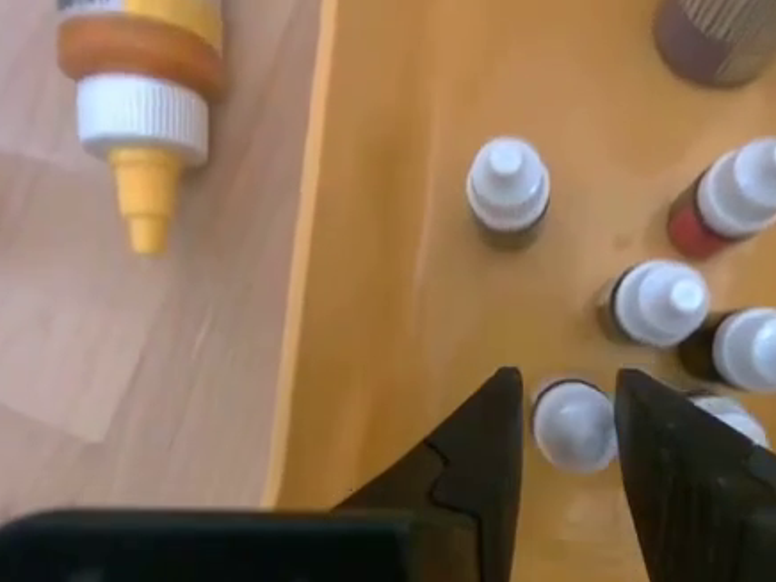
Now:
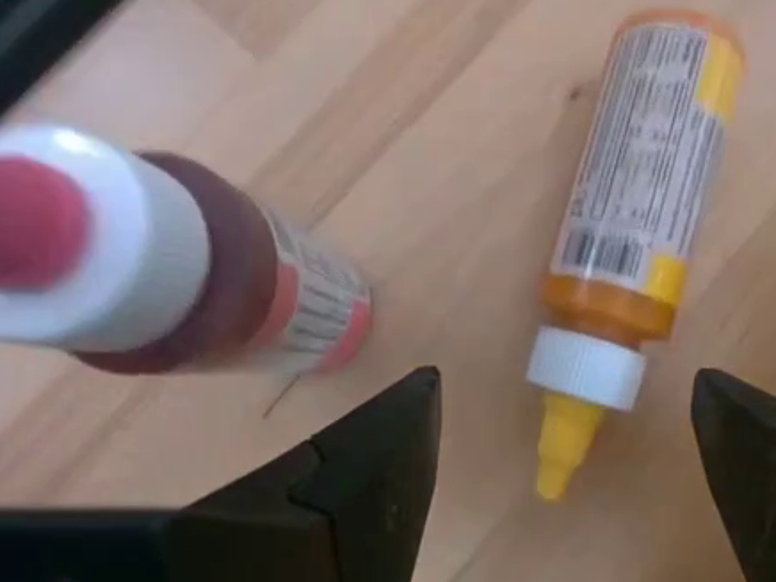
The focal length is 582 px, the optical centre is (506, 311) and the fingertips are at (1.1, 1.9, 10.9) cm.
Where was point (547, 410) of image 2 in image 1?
[117, 161]
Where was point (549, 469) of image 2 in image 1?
[138, 223]
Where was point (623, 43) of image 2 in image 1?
out of view
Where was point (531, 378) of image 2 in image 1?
[86, 130]
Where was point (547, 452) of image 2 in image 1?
[130, 206]
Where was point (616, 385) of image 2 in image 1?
[182, 124]
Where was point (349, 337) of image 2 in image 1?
out of view
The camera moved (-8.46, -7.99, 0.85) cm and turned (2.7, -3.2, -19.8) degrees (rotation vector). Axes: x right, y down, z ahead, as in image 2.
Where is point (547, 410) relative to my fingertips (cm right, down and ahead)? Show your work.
In image 1: (117, 161)
Lens distortion: small
Corrected for the turn = (117, 161) rotated by (-2.7, 3.2, 19.8) degrees = (232, 82)
Parallax in y = 82 - 410 = -328 px
Pixels from centre = 82 - 311 = -229 px
Depth = (focal length × move down - pixels from centre × move ahead) / parallax = (582 × (-7.99) - (-229) × 0.85) / (-328) = (-4650.18 - (-194.65)) / (-328) = -4455.53 / (-328) = 13.6 cm
Right of the camera = (x - centre x) × depth / focal length = (547 - 506) × 13.6 / 582 = 1.0 cm
Down from the camera = (y - centre y) × depth / focal length = (410 - 311) × 13.6 / 582 = 2.3 cm
From the fingertips = (right, down, depth) - fingertips = (1.0, 2.3, 13.6) - (1.1, 1.9, 10.9) = (-0.1, 0.4, 2.7) cm
Between the fingers? no
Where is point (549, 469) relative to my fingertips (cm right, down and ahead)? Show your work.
In image 1: (138, 223)
Lens distortion: small
Corrected for the turn = (138, 223) rotated by (-2.7, 3.2, 19.8) degrees = (229, 144)
Parallax in y = 144 - 469 = -325 px
Pixels from centre = 144 - 311 = -167 px
Depth = (focal length × move down - pixels from centre × move ahead) / parallax = (582 × (-7.99) - (-167) × 0.85) / (-325) = (-4650.18 - (-141.95)) / (-325) = -4508.23 / (-325) = 13.9 cm
Right of the camera = (x - centre x) × depth / focal length = (549 - 506) × 13.9 / 582 = 1.0 cm
Down from the camera = (y - centre y) × depth / focal length = (469 - 311) × 13.9 / 582 = 3.8 cm
From the fingertips = (right, down, depth) - fingertips = (1.0, 3.8, 13.9) - (1.1, 1.9, 10.9) = (-0.1, 1.9, 3.0) cm
Between the fingers? no
